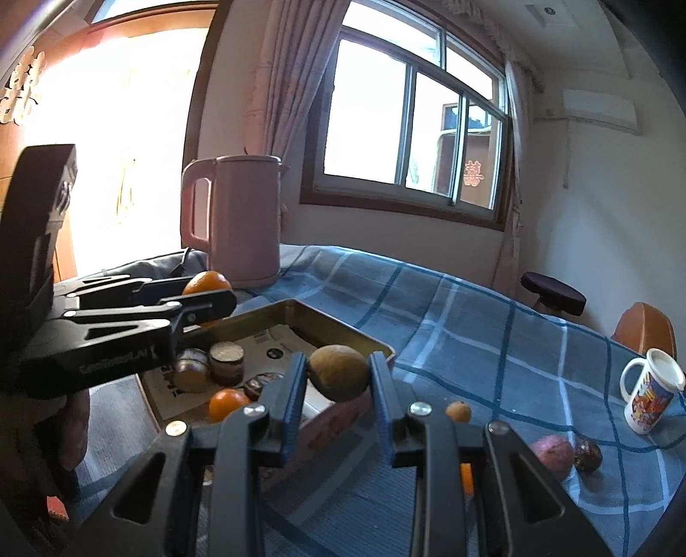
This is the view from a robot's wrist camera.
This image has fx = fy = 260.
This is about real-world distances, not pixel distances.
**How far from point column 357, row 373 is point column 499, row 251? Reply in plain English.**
Taking depth into account, point column 499, row 251 and point column 357, row 373 are 252.3 centimeters apart.

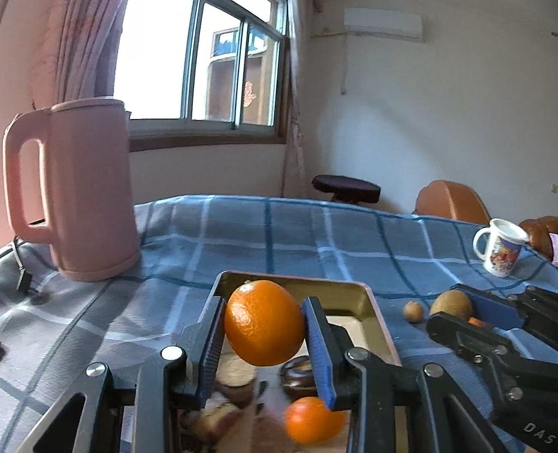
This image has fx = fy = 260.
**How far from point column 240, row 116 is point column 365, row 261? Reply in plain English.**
Taking depth into account, point column 365, row 261 and point column 240, row 116 are 172.3 centimeters apart.

